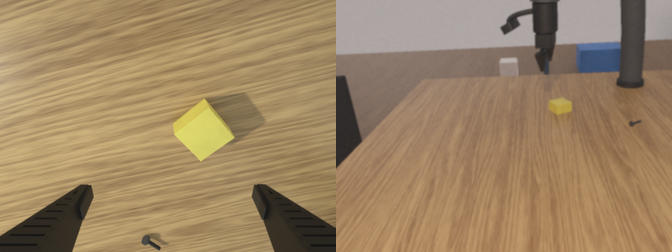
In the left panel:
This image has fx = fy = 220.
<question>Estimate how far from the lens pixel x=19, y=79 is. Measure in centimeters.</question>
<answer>23.4 cm.</answer>
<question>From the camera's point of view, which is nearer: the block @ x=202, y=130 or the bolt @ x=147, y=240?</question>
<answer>The block.</answer>
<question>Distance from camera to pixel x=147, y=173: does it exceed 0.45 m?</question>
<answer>No.</answer>
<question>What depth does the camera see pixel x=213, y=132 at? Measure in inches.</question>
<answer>9.4 in.</answer>
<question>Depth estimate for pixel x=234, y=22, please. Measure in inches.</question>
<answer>8.5 in.</answer>
